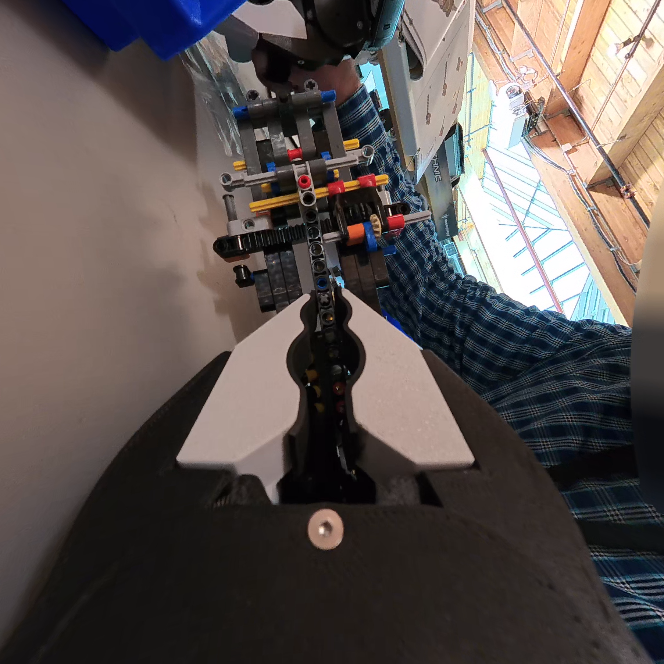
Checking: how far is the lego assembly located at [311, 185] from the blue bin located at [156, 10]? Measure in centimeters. 9.6
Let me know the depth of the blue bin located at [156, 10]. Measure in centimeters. 12.3
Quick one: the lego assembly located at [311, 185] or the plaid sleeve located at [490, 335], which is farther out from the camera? plaid sleeve
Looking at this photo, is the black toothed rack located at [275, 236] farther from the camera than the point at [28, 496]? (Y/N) Y
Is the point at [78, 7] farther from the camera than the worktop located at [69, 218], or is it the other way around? point at [78, 7]
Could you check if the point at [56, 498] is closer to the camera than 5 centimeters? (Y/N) N
